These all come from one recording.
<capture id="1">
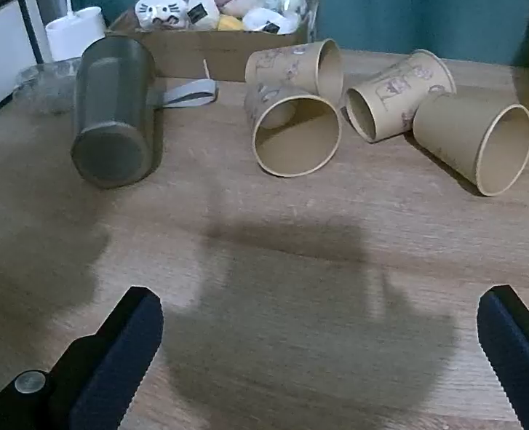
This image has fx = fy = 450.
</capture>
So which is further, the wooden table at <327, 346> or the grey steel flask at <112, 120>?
the grey steel flask
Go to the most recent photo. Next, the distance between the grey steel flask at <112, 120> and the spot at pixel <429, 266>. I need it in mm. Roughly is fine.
263 mm
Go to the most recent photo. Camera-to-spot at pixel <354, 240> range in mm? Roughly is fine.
311 mm
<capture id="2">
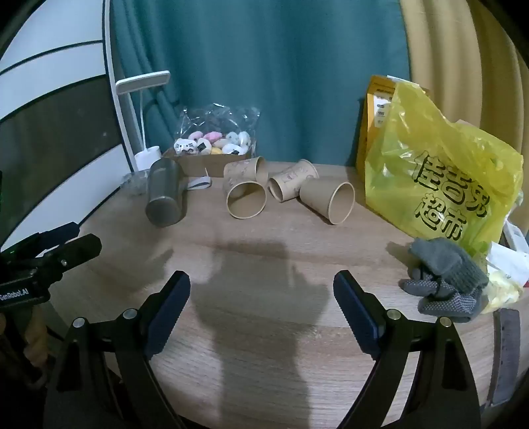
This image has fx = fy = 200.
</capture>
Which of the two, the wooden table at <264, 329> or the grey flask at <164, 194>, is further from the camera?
the grey flask
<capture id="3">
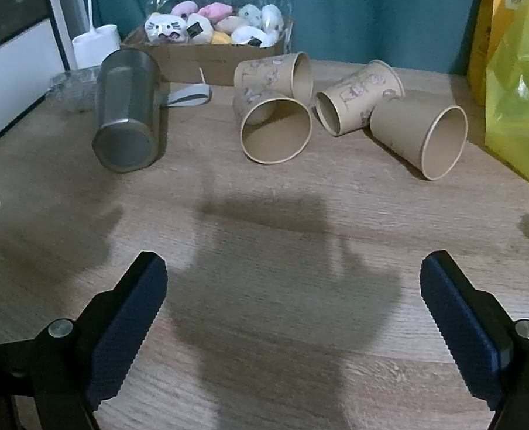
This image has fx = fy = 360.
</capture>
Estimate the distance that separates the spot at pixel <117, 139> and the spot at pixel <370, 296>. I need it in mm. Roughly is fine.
273 mm
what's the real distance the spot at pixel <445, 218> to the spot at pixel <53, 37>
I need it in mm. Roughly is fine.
660 mm
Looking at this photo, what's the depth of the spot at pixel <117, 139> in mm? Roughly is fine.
336 mm
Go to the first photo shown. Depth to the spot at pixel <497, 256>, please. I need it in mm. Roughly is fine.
279 mm
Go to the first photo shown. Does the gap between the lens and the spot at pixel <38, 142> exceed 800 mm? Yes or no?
no
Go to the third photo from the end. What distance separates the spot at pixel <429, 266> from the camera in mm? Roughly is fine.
284 mm
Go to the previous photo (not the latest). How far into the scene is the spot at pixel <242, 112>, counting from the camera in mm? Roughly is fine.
498 mm
